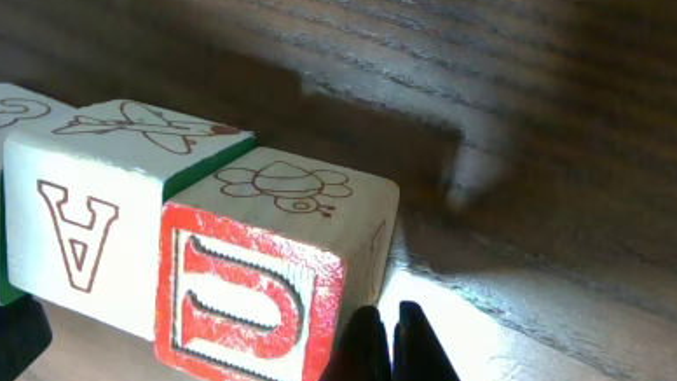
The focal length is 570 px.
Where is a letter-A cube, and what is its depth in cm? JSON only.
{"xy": [100, 163], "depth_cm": 8.5}
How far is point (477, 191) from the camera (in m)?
0.10
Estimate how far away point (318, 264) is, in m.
0.08
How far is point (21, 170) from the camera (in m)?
0.09
